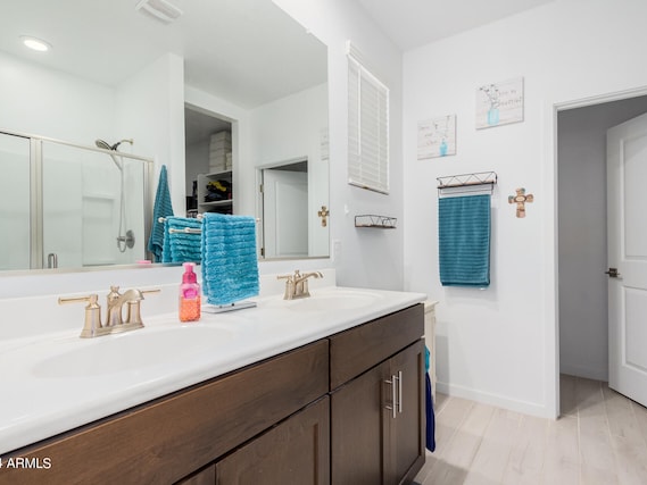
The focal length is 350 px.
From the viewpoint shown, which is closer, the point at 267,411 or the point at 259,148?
the point at 267,411

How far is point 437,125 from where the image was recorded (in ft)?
8.35

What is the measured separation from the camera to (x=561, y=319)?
2886 millimetres

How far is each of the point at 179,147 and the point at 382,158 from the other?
1488 mm

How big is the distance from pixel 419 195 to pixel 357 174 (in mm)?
733

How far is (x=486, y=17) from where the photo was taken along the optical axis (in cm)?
229

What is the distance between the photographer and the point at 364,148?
2.20 m

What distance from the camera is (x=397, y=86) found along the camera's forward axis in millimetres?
2632

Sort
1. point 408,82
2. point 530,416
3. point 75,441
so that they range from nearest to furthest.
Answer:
point 75,441 < point 530,416 < point 408,82

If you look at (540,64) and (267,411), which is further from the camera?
(540,64)

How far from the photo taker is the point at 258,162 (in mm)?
1569

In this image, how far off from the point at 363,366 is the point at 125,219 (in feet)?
2.83

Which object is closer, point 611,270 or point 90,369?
point 90,369

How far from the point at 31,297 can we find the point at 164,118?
66 cm

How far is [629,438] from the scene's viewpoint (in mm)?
1846

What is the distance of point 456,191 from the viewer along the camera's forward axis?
96.8 inches

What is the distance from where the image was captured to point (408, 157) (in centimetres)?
269

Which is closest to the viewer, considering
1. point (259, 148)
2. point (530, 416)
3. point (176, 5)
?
point (176, 5)

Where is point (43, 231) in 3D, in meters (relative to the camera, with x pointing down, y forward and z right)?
(-0.03, 0.94, -0.73)

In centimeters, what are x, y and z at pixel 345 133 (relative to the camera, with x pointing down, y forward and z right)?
(-63, 203, 13)

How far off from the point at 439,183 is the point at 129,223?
6.76ft

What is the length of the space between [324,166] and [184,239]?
0.89 metres

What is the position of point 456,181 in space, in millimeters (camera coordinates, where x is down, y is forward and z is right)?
(-433, 2447, 940)
